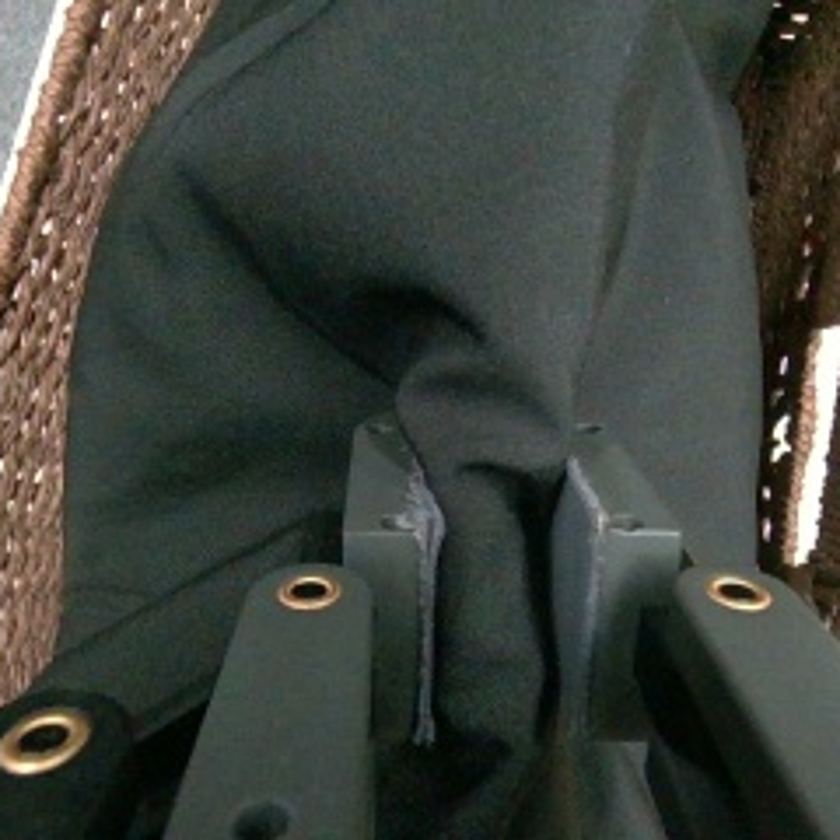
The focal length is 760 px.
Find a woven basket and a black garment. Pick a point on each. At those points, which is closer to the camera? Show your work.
Woven basket: pixel (838, 82), depth ≈ 25.8 cm
Black garment: pixel (428, 222), depth ≈ 9.1 cm
Compare the depths: 9.1 < 25.8
Closer: black garment
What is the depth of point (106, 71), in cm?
26.1
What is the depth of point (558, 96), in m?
0.092
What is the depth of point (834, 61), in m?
0.263
